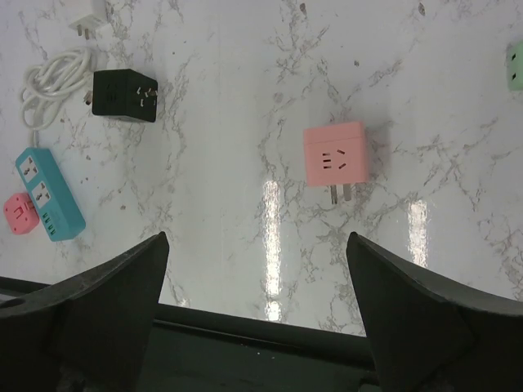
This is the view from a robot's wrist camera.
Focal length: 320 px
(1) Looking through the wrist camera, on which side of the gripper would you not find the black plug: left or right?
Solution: right
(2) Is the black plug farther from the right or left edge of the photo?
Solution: right
